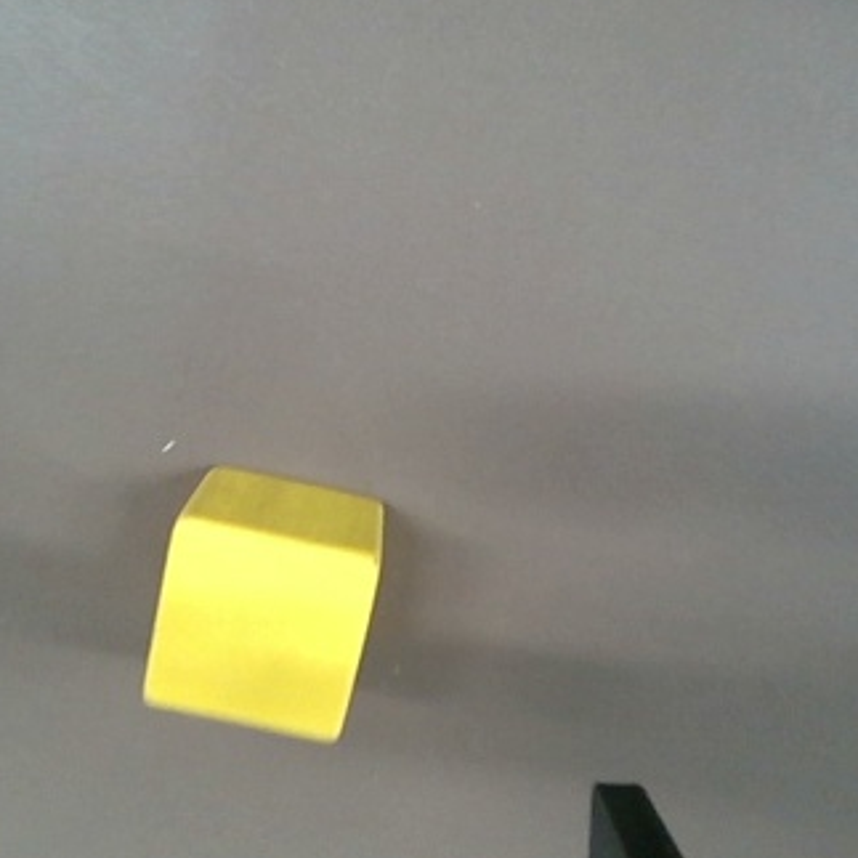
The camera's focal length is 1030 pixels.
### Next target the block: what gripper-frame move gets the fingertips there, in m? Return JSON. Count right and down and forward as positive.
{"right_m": -0.012, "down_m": -0.010, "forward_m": 0.080}

